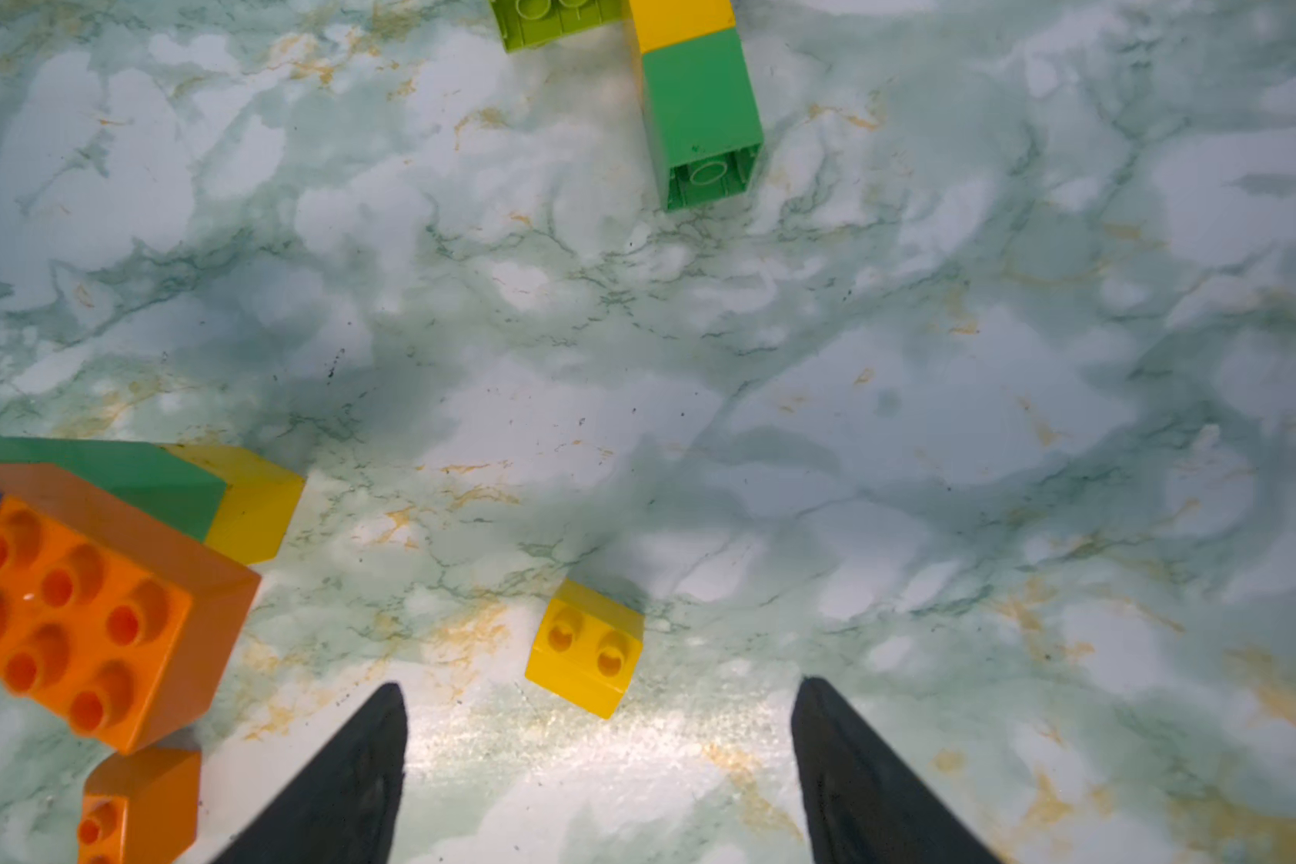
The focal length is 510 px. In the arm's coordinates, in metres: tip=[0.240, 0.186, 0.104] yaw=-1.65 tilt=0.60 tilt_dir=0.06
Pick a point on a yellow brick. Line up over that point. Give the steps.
Yellow brick: at (590, 636)
Going straight down, the gripper lands at: (608, 622)
Offset right in the picture ≈ -0.006 m
Offset up in the picture ≈ -0.003 m
Picture right, in the arm's axes = (cos(yaw), sin(yaw)) = (cos(-1.65), sin(-1.65)) = (-0.079, -0.997)
Picture up, in the arm's axes = (-sin(yaw), cos(yaw)) = (0.997, -0.079)
Move = offset right × picture right + offset up × picture up = -0.006 × (-0.079, -0.997) + (-0.003) × (0.997, -0.079) = (-0.003, 0.006) m
Target = tip + move = (0.240, 0.186) + (-0.003, 0.006) = (0.237, 0.192) m
Length of the move = √((-0.003)² + 0.006²) = 0.007 m
Lined up already (within 0.02 m)? 0.007 < 0.02, so yes
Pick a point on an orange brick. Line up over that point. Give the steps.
Orange brick: at (103, 608)
Going straight down, the gripper lands at: (608, 622)
Offset right in the picture ≈ -0.095 m
Offset up in the picture ≈ 0.016 m
Picture right, in the arm's axes = (cos(yaw), sin(yaw)) = (cos(-1.65), sin(-1.65)) = (-0.079, -0.997)
Picture up, in the arm's axes = (-sin(yaw), cos(yaw)) = (0.997, -0.079)
Move = offset right × picture right + offset up × picture up = -0.095 × (-0.079, -0.997) + 0.016 × (0.997, -0.079) = (0.023, 0.093) m
Target = tip + move = (0.240, 0.186) + (0.023, 0.093) = (0.263, 0.279) m
Length of the move = √(0.023² + 0.093²) = 0.096 m
Lined up already (within 0.02 m)? 0.096 ≥ 0.02, so no
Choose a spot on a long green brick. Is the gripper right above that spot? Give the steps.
Long green brick: at (703, 124)
Going straight down, the gripper lands at: (608, 622)
Offset right in the picture ≈ 0.030 m
Offset up in the picture ≈ 0.147 m
Picture right, in the arm's axes = (cos(yaw), sin(yaw)) = (cos(-1.65), sin(-1.65)) = (-0.079, -0.997)
Picture up, in the arm's axes = (-sin(yaw), cos(yaw)) = (0.997, -0.079)
Move = offset right × picture right + offset up × picture up = 0.030 × (-0.079, -0.997) + 0.147 × (0.997, -0.079) = (0.144, -0.042) m
Target = tip + move = (0.240, 0.186) + (0.144, -0.042) = (0.384, 0.144) m
Length of the move = √(0.144² + (-0.042)²) = 0.150 m
Lined up (within 0.02 m)? 0.150 ≥ 0.02, so no
